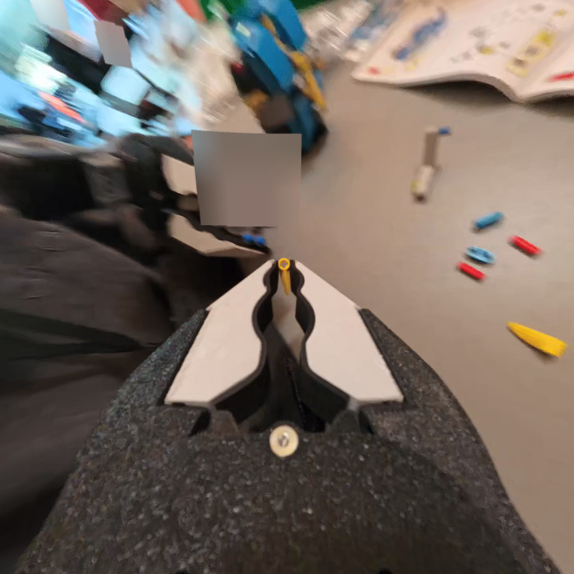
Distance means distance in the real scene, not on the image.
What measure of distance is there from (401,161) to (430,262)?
0.338 feet

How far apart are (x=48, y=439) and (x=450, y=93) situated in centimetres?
42.8

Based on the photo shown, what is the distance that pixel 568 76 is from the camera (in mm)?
159

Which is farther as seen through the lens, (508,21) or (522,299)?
(508,21)

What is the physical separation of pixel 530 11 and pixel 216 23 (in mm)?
436

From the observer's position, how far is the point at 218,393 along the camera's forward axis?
0.213 feet

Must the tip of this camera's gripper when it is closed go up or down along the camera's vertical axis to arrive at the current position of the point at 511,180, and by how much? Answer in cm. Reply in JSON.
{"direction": "up", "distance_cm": 5.8}

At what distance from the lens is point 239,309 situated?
9.4 cm

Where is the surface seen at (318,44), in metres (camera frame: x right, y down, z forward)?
(0.038, -0.297, 0.294)

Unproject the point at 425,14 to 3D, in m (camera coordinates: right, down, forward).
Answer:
(0.147, -0.289, 0.256)

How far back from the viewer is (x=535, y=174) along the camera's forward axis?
16.0 centimetres

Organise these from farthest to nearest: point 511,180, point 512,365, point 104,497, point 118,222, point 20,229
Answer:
point 118,222 → point 20,229 → point 511,180 → point 512,365 → point 104,497

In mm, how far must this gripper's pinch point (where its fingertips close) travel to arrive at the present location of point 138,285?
235

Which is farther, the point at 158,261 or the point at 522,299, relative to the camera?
the point at 158,261

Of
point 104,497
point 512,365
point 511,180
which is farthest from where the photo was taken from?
point 511,180

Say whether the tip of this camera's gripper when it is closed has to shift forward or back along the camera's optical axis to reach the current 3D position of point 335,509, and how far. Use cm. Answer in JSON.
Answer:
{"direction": "back", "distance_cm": 11.0}

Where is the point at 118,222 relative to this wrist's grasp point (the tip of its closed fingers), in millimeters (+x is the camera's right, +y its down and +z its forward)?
(-234, -74, 182)

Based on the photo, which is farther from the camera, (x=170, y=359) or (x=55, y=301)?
(x=55, y=301)

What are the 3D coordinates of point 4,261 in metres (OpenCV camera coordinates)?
(-0.267, -0.024, 0.228)

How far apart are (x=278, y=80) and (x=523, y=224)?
0.714ft

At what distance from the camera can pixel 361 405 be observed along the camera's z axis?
62 millimetres

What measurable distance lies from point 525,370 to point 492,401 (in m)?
0.024

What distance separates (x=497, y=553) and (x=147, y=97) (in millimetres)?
1144

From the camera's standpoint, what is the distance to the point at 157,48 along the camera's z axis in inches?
35.43

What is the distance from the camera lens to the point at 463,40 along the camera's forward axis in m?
0.209

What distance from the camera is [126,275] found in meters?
0.294

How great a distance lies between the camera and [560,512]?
109 mm
